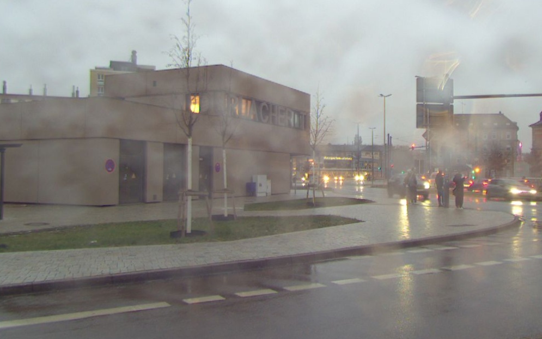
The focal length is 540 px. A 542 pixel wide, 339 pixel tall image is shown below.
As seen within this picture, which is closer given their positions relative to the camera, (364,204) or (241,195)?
(364,204)

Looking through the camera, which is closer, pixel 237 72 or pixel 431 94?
pixel 431 94

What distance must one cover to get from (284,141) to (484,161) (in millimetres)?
45928

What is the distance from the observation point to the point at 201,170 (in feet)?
101

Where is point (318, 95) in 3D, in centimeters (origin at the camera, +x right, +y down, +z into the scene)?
(233, -349, 2616)

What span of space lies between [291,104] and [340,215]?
73.4 ft

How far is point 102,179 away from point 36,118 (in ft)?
15.3

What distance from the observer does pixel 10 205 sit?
2197 centimetres

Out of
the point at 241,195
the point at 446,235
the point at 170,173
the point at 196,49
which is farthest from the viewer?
the point at 241,195

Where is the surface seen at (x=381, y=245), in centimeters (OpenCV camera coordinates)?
(221, 146, 1068)

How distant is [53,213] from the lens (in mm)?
19648

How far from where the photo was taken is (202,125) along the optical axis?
99.5 feet

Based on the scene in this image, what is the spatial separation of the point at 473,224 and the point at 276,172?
24.8 meters

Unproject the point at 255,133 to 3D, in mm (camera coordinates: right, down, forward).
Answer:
(-990, -2245, 35091)

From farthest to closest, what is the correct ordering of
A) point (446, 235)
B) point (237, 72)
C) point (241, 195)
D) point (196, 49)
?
point (237, 72) → point (241, 195) → point (196, 49) → point (446, 235)

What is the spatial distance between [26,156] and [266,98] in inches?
635

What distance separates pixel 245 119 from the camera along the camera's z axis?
3397 cm

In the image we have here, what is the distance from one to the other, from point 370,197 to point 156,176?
11.2 metres

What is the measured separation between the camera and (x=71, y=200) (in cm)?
2436

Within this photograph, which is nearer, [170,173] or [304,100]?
[170,173]

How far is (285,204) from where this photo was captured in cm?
2492

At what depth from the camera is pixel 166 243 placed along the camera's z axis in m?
10.7

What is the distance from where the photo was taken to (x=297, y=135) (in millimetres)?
40913
